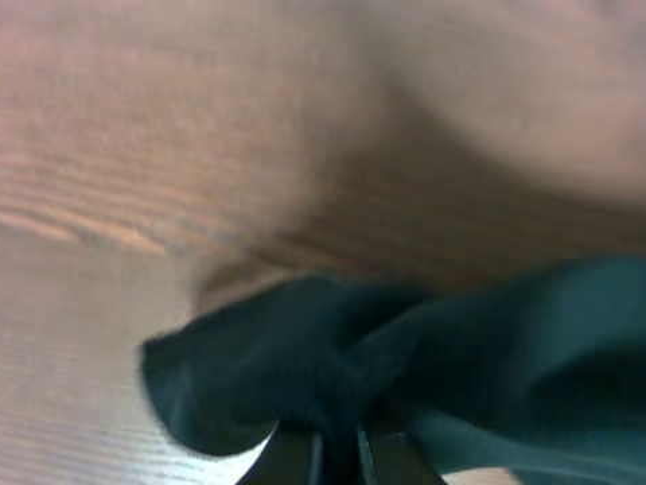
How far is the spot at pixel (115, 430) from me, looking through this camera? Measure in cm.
28.6 centimetres
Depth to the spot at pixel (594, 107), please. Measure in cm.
32.4 centimetres
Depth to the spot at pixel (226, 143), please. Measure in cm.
31.5 centimetres
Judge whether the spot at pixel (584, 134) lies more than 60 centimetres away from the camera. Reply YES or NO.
NO
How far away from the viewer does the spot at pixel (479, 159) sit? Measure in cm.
31.6 centimetres
